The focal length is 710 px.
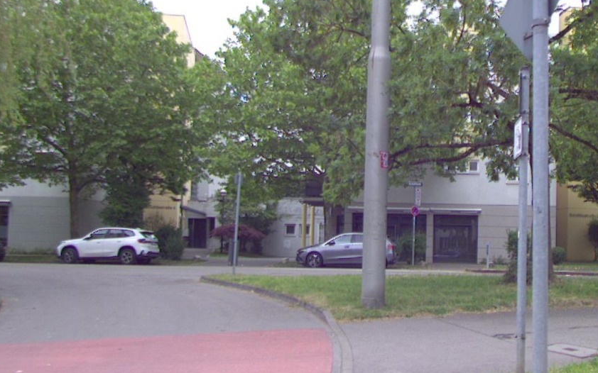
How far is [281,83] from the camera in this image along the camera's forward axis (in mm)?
29058

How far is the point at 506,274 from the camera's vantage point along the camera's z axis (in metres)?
14.6

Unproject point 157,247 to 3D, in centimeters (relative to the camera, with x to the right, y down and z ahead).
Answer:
(-635, 270, 3248)

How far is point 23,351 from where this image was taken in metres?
8.87

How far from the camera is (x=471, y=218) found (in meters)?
37.8

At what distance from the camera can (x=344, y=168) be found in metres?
16.7

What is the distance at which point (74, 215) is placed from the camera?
42.3 meters

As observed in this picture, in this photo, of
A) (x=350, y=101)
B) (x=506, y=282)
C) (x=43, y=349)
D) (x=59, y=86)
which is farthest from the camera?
(x=59, y=86)

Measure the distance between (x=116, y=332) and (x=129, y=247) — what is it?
2196 centimetres

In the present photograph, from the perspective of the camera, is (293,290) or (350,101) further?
(350,101)

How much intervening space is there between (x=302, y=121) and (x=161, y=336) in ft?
63.9

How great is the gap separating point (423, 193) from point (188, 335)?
29.5m

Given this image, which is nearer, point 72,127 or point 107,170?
point 72,127

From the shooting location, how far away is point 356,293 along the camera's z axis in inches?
525

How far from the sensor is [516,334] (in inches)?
350

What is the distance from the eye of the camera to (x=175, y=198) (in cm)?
4309

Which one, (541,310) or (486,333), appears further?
(541,310)

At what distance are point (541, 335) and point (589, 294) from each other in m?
4.33

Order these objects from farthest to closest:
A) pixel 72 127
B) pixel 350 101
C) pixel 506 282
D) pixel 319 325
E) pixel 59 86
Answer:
pixel 59 86, pixel 72 127, pixel 350 101, pixel 506 282, pixel 319 325

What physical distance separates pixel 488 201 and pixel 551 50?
3509cm

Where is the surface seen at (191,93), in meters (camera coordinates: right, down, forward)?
(-4.78, -4.03, 32.50)

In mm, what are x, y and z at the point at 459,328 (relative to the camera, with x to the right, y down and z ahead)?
(2252, 1917, 9669)

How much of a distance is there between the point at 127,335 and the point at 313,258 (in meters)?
20.0
